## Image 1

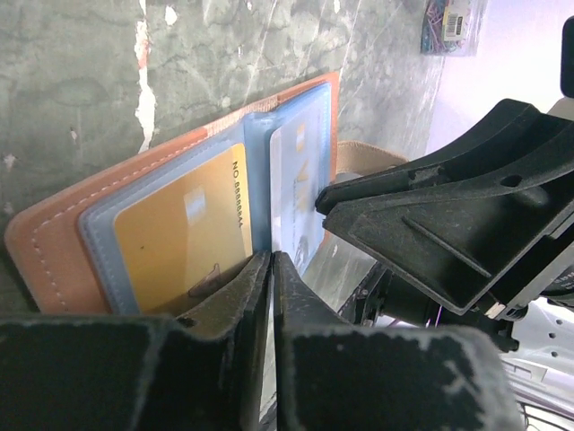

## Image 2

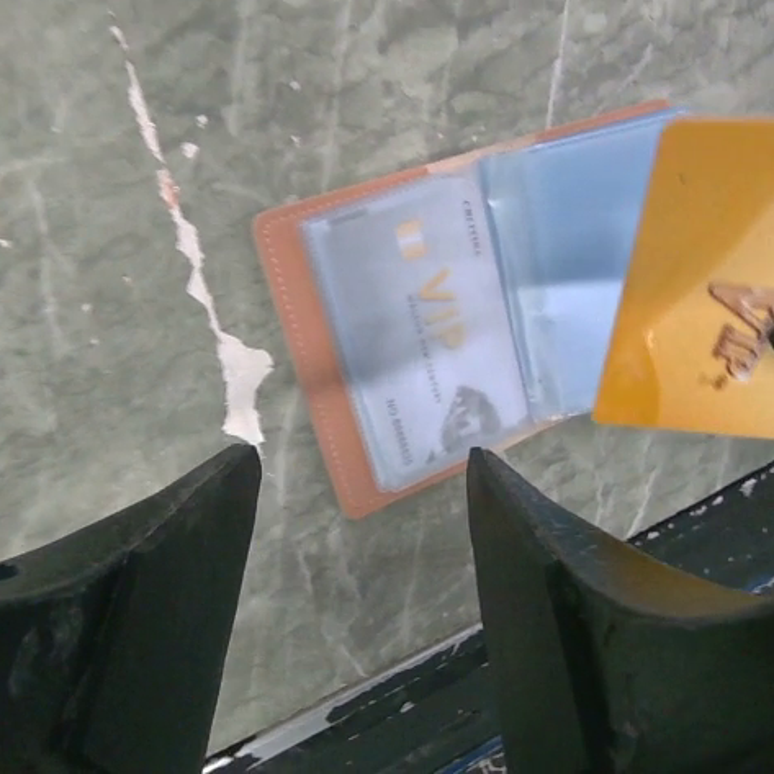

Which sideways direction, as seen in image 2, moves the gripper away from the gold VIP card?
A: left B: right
A: left
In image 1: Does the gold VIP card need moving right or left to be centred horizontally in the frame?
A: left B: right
B: right
